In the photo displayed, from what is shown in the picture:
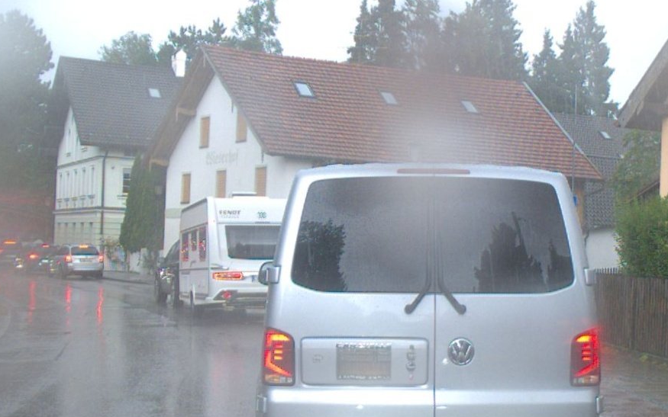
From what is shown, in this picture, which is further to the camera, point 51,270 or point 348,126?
point 51,270

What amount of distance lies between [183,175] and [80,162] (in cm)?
2184

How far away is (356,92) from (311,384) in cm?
4639

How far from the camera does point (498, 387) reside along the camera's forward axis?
243 inches

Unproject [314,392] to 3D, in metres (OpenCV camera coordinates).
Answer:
(-0.10, 0.88, 6.13)

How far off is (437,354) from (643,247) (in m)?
11.6

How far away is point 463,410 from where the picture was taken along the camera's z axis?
615 cm

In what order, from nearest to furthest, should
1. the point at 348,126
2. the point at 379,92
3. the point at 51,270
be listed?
the point at 348,126, the point at 379,92, the point at 51,270

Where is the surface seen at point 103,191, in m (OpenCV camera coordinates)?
(-12.99, -0.87, 70.94)

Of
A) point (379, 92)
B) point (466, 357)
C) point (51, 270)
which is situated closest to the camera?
point (466, 357)

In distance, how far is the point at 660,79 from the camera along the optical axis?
2233 cm

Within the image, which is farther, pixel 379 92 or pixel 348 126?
pixel 379 92

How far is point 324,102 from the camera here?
50.7 m

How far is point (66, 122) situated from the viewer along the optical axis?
8081cm

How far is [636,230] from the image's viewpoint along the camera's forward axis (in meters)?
17.2

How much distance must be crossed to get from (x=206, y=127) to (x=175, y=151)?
3360 mm

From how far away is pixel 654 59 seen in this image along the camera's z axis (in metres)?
22.0

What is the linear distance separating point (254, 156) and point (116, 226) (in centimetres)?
2394

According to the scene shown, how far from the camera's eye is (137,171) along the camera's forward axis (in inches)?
2490

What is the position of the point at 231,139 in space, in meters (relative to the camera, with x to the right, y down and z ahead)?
(-4.17, -2.73, 51.29)

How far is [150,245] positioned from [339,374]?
2077 inches

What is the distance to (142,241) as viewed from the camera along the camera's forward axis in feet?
198
